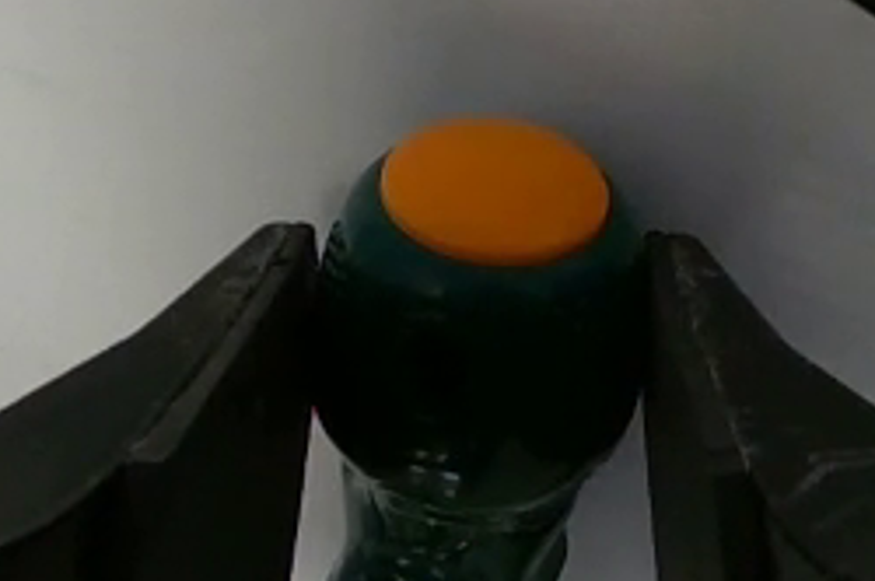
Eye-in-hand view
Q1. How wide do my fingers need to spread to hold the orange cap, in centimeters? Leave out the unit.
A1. 2.2

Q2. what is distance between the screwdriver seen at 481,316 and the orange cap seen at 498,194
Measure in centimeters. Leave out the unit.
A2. 1.3

